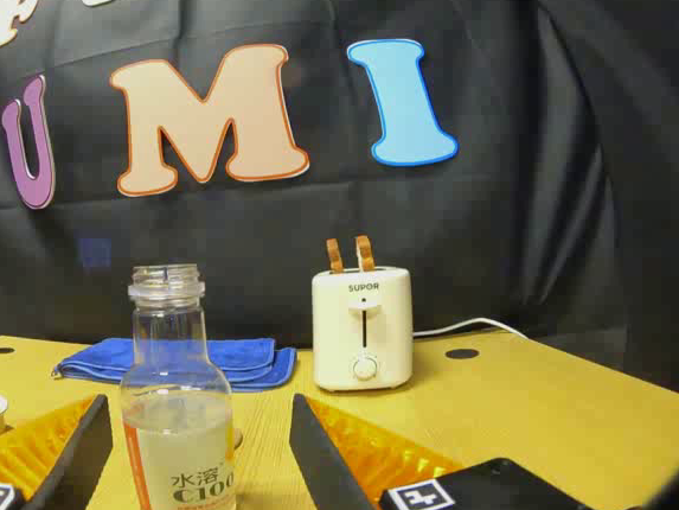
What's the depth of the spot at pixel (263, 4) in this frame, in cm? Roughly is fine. 64 cm
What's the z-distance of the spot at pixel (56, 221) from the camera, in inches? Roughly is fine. 25 in
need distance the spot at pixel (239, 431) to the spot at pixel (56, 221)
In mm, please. 655 mm
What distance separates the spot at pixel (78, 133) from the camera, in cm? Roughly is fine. 63 cm
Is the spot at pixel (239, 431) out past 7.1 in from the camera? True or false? true
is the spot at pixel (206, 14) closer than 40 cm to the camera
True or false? false
